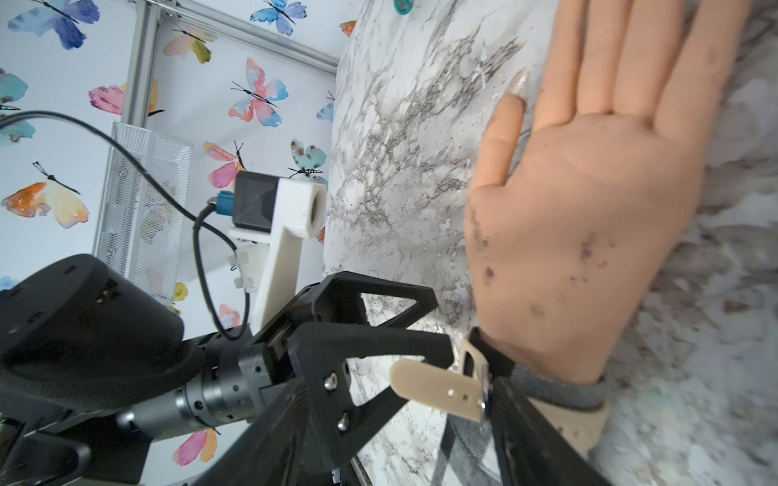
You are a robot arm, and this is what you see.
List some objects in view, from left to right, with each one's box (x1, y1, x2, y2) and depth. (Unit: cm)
white mesh basket: [94, 122, 192, 304]; 53.9 cm
silicone mannequin hand: [465, 0, 749, 384]; 10.6 cm

